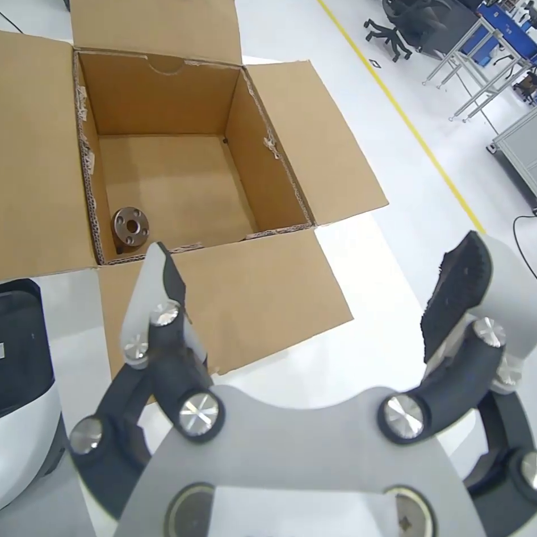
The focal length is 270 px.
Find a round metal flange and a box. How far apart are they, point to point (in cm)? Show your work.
Round metal flange: at (131, 229), depth ≈ 39.2 cm
Box: at (151, 114), depth ≈ 45.5 cm
Offset across the image ≈ 19.5 cm
Depth offset = 45.5 − 39.2 = 6.3 cm
Total distance = √(offset across the image² + depth offset²) = √(19.5² + 6.3²) = 20.5 cm
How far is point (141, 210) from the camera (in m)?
0.426
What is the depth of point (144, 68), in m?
0.382
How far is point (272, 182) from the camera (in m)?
0.426
